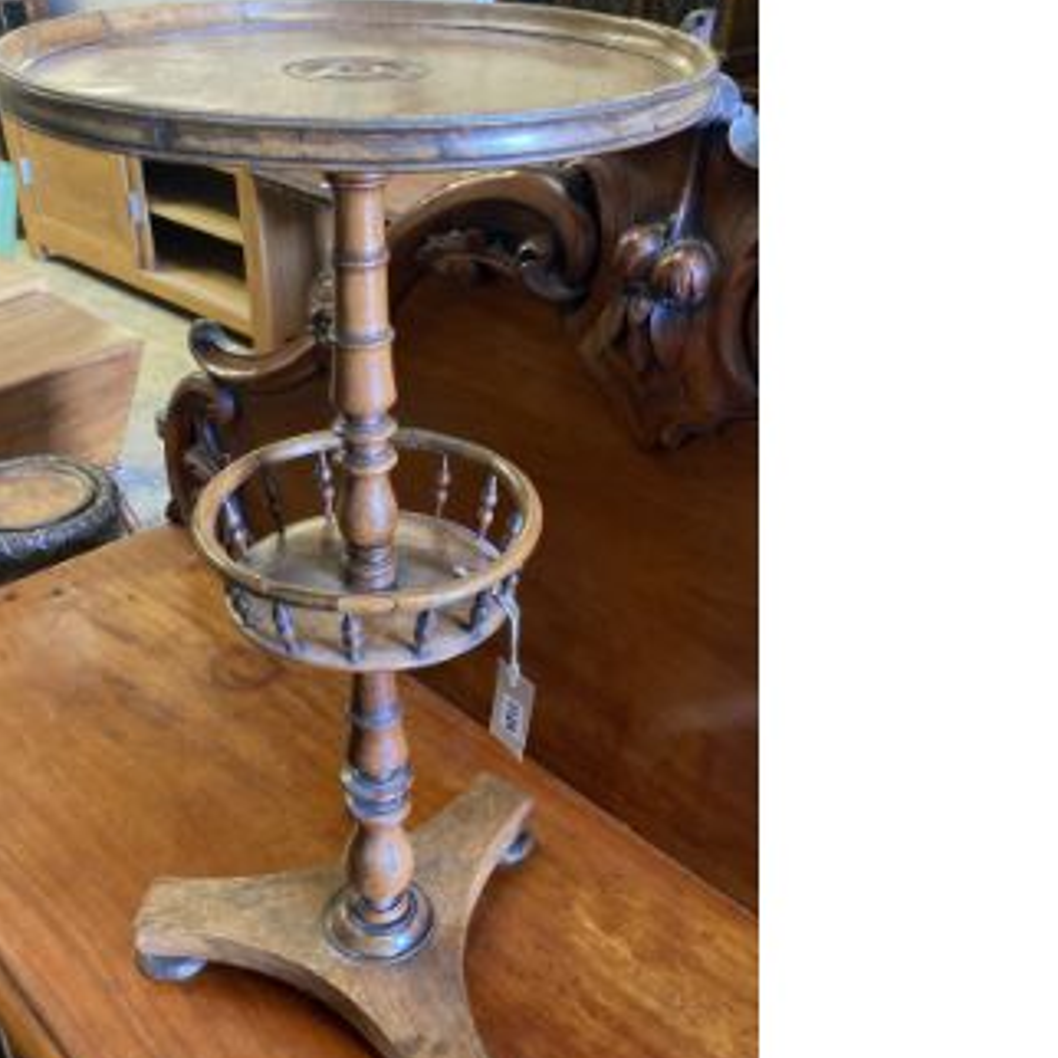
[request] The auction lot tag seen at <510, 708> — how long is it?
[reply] 6.7 cm
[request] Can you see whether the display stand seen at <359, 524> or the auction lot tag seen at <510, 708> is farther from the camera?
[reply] the auction lot tag
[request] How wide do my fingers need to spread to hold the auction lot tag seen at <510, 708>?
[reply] 2.7 cm
